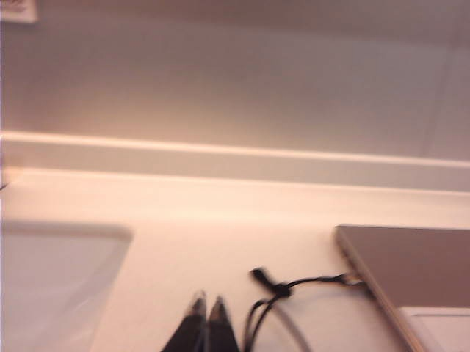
measured fingertip distance to the white basin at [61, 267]:
274 mm
